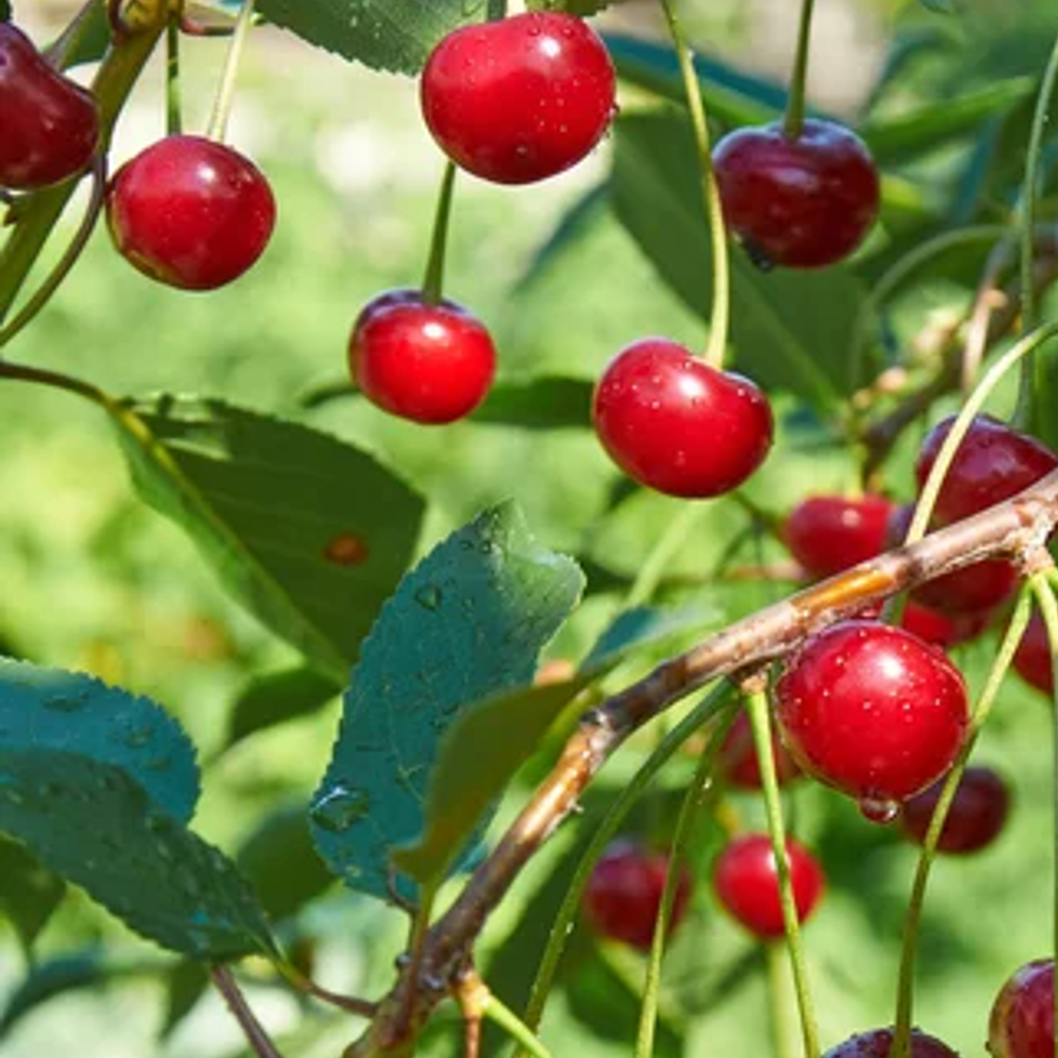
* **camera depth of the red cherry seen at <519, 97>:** 45.2 centimetres
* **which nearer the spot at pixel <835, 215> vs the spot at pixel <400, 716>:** The spot at pixel <400, 716>
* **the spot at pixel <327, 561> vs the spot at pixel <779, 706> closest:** The spot at pixel <779, 706>
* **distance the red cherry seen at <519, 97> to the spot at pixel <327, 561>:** 13.9 centimetres
